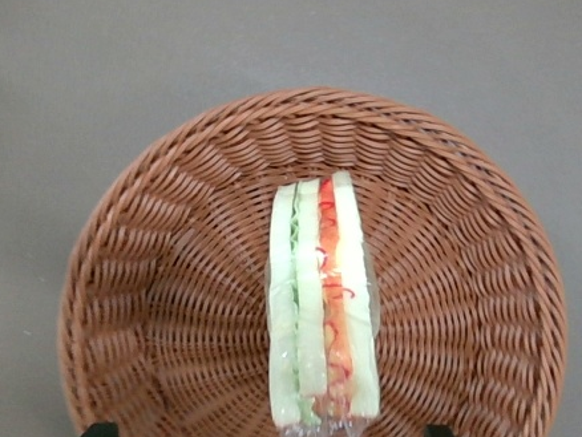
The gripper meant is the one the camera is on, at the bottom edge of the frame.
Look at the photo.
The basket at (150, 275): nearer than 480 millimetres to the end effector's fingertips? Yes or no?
Yes.
